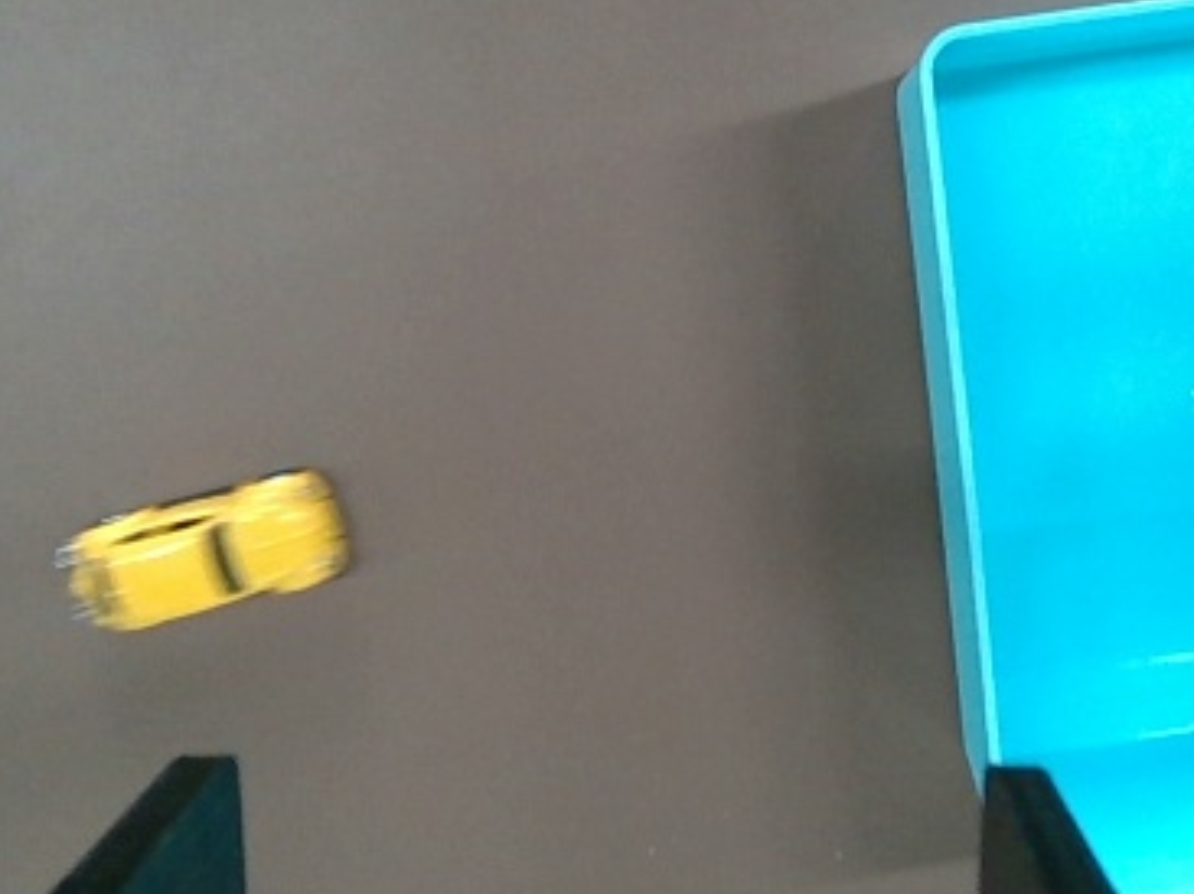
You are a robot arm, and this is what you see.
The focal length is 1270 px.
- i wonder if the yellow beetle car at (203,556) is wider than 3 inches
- No
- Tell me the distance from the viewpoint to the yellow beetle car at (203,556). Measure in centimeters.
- Approx. 50.3 centimeters
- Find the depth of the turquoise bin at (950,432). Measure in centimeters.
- Approx. 45.2 centimeters
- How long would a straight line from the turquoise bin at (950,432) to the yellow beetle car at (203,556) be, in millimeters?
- Approx. 298 millimeters
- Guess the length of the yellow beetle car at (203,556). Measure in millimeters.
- Approx. 120 millimeters
